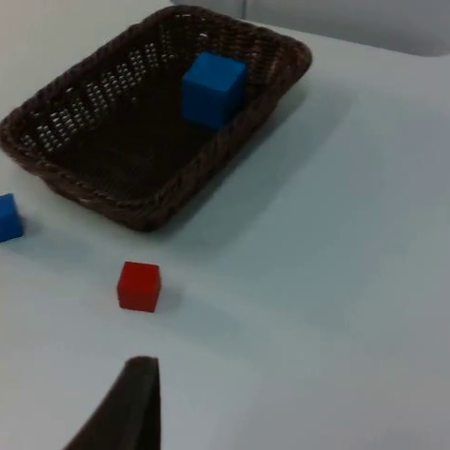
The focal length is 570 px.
In standard image pixel coordinates, would the check x(the red cube at (140,283)) > x(the small blue cube at (0,211)) pass?
A. no
B. yes
B. yes
Should the camera pan left to bring the red cube at (140,283) to the centre of the shot?
A. yes
B. no
A. yes
If the gripper is at the image centre, which way, left or right, must it move in the image to get away from the brown wicker basket at (104,135)?
A. left
B. right
B. right
